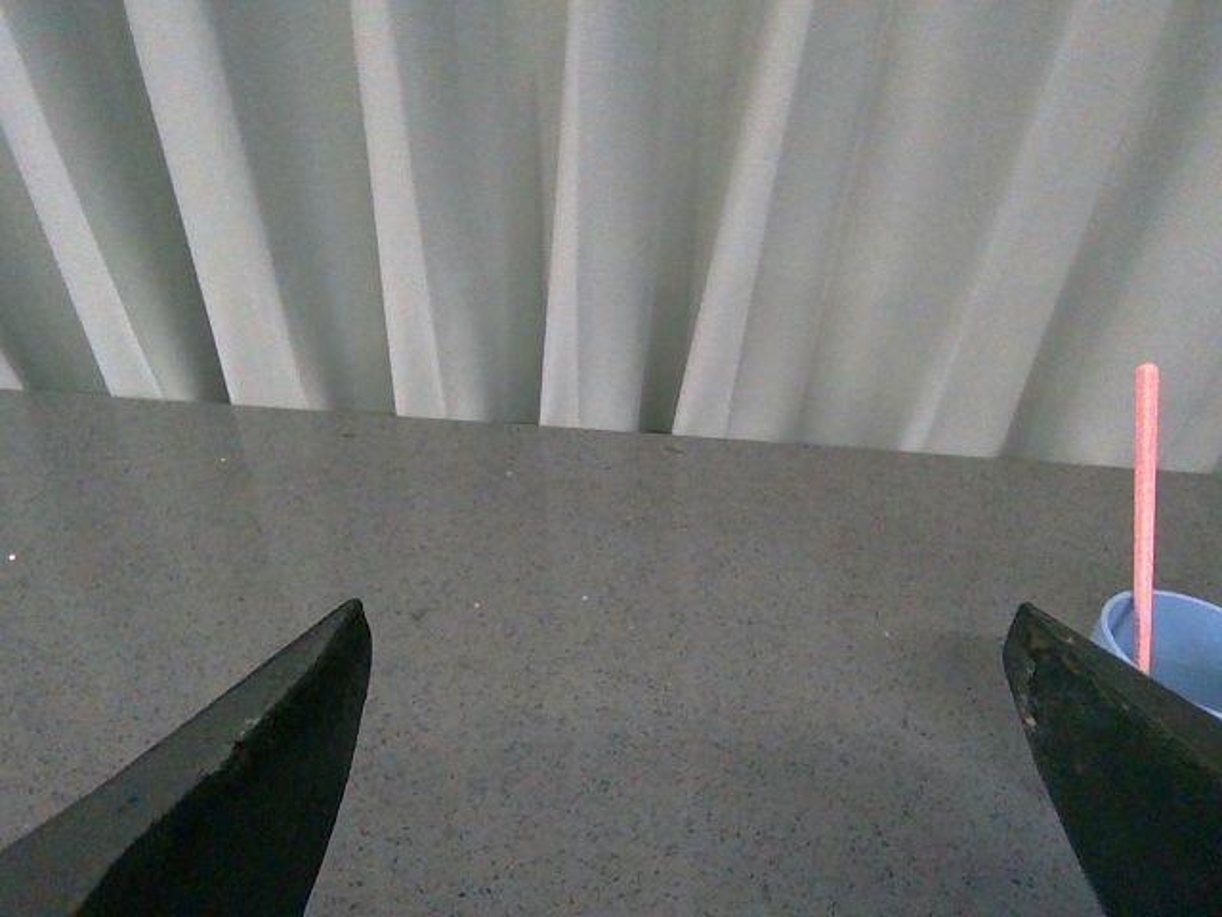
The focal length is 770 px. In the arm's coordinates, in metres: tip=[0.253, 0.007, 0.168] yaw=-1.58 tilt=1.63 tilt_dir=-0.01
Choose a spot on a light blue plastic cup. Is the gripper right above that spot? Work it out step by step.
Light blue plastic cup: at (1186, 650)
Going straight down, the gripper lands: below the picture
Error right in the picture ≈ 0.278 m
Error up in the picture ≈ 0.208 m
Picture right, in the arm's axes = (cos(yaw), sin(yaw)) = (cos(-1.58), sin(-1.58)) = (-0.009, -1.000)
Picture up, in the arm's axes = (-sin(yaw), cos(yaw)) = (1.000, -0.009)
Move = error right × picture right + error up × picture up = 0.278 × (-0.009, -1.000) + 0.208 × (1.000, -0.009) = (0.205, -0.280) m
Goal = tip + move = (0.253, 0.007) + (0.205, -0.280) = (0.458, -0.273) m
Distance to move = √(0.205² + (-0.280)²) = 0.347 m
Lined up (within 0.02 m)? 0.347 ≥ 0.02, so no
